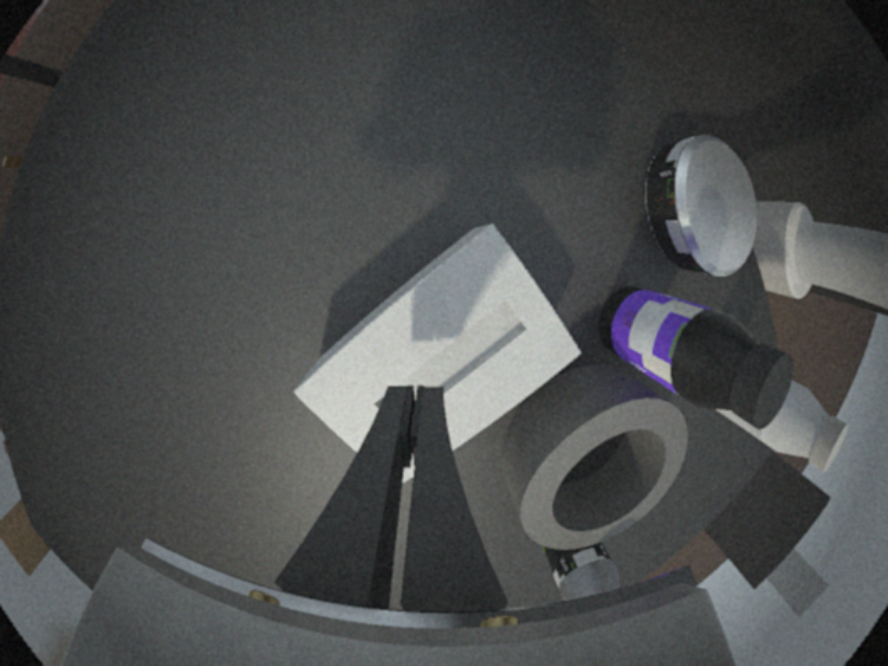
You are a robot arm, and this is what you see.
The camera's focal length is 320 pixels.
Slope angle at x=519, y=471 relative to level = 90 degrees
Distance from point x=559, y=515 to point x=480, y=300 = 0.144 m
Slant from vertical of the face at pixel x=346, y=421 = 90 degrees
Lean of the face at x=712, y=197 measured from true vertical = 90 degrees
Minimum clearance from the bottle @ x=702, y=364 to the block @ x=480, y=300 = 0.034 m
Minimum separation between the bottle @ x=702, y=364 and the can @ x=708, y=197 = 0.027 m
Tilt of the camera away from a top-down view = 16 degrees
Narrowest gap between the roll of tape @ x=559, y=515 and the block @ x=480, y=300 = 0.028 m
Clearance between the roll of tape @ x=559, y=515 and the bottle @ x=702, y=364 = 0.008 m
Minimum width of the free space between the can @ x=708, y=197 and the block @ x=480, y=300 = 0.088 m
